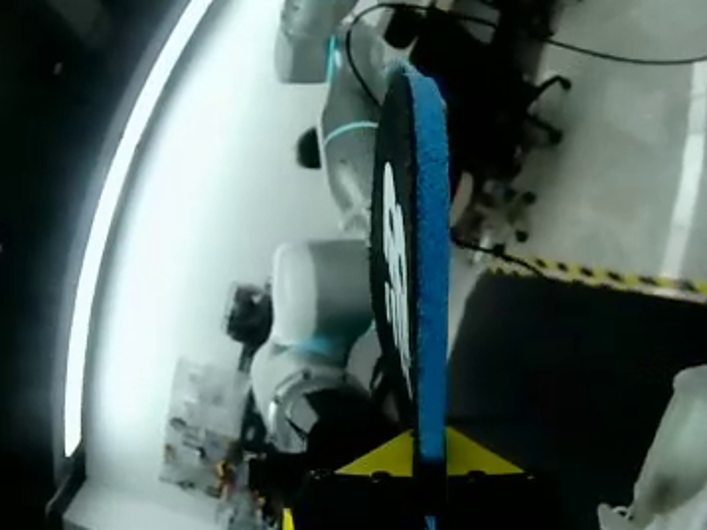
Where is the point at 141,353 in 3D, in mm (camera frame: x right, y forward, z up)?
(-1736, 3002, -676)

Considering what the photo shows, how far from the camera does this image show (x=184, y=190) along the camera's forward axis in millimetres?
2957

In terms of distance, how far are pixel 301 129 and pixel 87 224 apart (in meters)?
1.705

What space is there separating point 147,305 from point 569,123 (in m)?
3.166

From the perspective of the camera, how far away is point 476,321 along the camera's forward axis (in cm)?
84.2

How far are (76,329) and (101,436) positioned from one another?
4.026ft

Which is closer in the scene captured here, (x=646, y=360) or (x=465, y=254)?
(x=646, y=360)

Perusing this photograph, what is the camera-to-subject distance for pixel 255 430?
2726 millimetres

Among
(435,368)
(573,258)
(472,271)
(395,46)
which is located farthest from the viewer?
(472,271)

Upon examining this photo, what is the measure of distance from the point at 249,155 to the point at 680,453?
3.111 metres

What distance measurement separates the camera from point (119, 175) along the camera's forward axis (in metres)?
2.503

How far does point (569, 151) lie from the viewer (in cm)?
192.0

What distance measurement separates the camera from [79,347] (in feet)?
8.327

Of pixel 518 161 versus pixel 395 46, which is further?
pixel 518 161

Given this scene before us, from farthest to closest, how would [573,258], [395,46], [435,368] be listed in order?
[395,46] → [573,258] → [435,368]

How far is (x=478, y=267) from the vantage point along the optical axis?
2560 mm

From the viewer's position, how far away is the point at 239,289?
2763 millimetres

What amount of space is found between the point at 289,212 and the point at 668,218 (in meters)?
2.494

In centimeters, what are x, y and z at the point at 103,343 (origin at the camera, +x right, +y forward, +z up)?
(-209.7, 296.4, -60.9)

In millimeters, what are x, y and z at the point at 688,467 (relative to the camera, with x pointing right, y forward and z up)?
(278, 240, -178)

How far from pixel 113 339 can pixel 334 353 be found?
3.264 metres

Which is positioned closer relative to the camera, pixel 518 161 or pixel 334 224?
pixel 518 161

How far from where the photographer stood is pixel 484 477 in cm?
8.3
